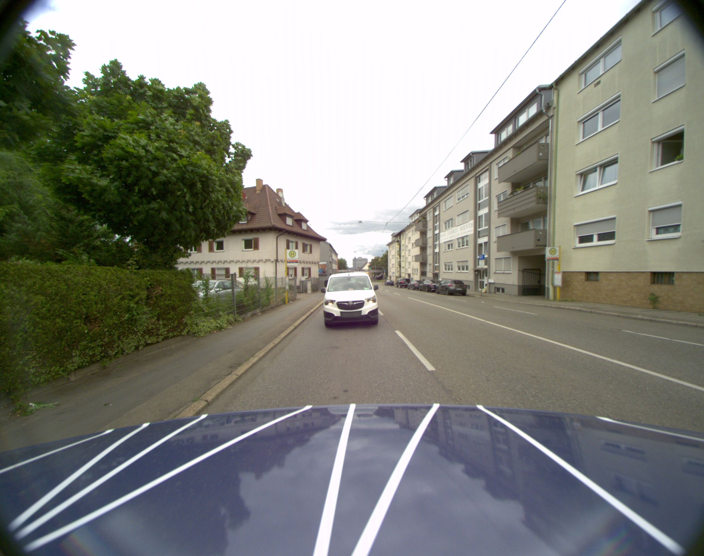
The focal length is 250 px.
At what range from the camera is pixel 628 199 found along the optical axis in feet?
37.3

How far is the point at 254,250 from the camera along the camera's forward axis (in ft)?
80.2

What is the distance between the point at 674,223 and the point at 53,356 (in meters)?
18.2

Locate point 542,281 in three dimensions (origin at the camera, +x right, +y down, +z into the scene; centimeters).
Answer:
(1451, 4, 1895)

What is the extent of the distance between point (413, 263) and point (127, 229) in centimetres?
4889

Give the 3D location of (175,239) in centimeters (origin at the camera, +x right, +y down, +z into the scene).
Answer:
(-365, -84, 507)

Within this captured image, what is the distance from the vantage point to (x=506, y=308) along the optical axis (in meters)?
13.3

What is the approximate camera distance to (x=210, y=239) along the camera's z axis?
6.04 m

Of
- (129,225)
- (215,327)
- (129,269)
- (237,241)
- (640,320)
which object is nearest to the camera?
(129,225)

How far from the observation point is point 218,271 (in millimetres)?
26496

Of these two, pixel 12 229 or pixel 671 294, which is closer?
pixel 12 229

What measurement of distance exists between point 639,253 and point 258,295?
55.5ft

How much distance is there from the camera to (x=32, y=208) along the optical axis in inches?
259

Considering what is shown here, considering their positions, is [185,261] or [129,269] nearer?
[129,269]

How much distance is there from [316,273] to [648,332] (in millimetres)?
28356

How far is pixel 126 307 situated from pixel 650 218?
1816 centimetres

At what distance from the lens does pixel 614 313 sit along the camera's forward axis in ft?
35.3

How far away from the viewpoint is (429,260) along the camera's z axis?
40.4 m

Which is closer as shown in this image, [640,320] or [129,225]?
[129,225]

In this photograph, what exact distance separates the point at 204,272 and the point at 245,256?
6.12 m

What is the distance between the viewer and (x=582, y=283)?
541 inches

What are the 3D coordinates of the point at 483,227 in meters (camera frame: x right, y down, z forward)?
(13.19, -5.45, 25.06)

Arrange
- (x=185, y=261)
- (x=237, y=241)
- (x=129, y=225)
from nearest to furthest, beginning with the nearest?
1. (x=129, y=225)
2. (x=185, y=261)
3. (x=237, y=241)
